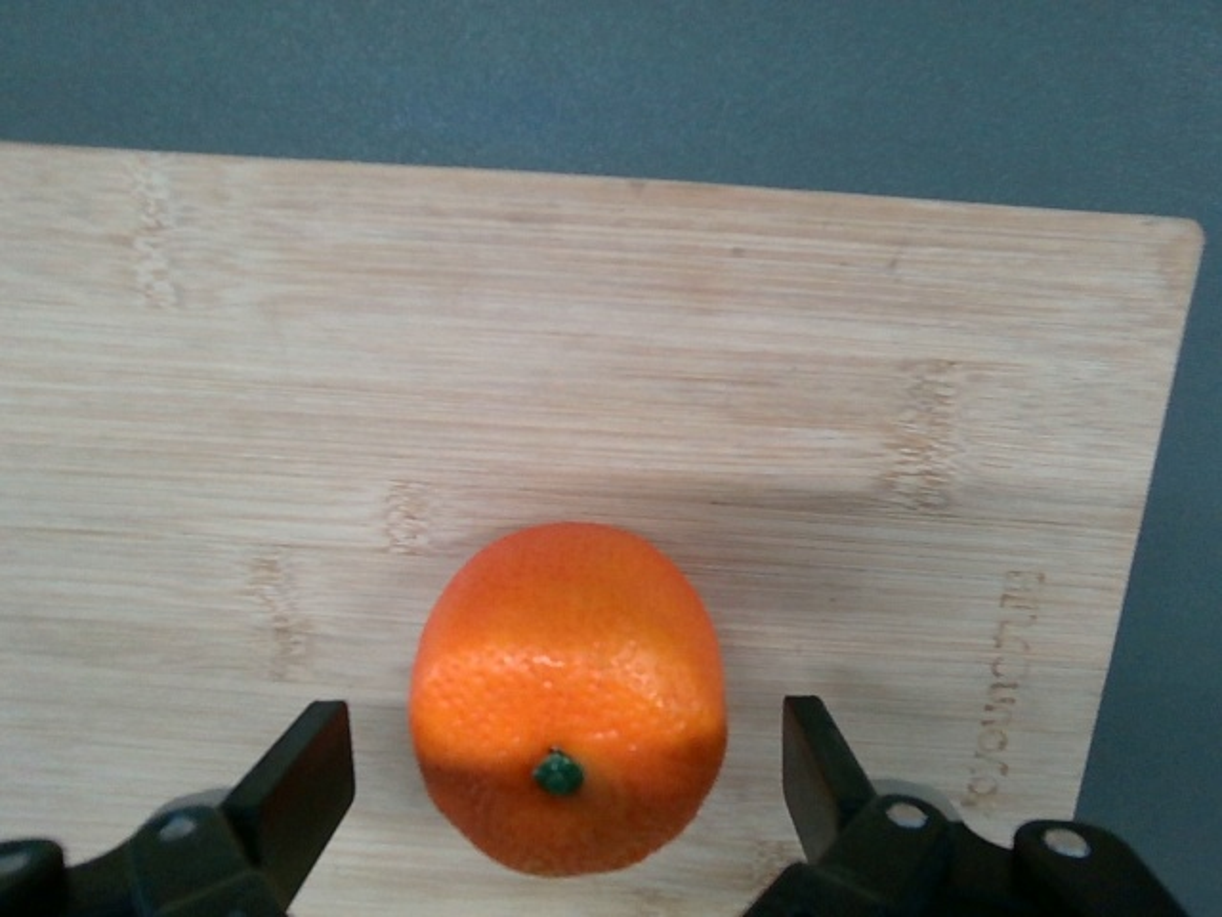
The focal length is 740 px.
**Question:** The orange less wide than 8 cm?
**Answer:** yes

